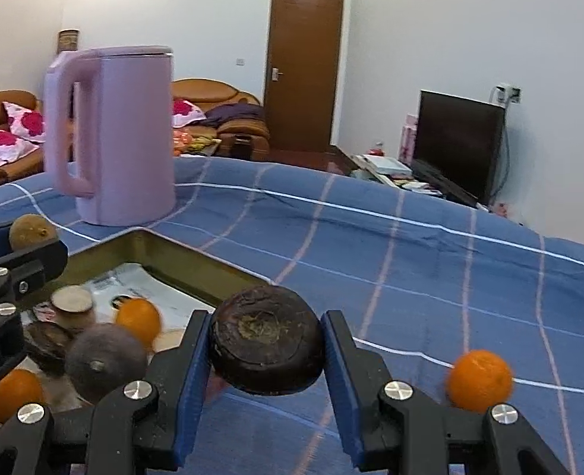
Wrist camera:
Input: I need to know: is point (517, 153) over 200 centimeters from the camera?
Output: no
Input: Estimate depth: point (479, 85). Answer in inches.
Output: approx. 64.8 inches
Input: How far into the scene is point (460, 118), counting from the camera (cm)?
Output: approx. 161.6 centimeters
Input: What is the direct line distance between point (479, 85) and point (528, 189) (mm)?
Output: approx. 672 millimeters
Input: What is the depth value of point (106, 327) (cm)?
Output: approx. 18.2 centimeters
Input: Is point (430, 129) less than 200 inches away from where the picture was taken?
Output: yes
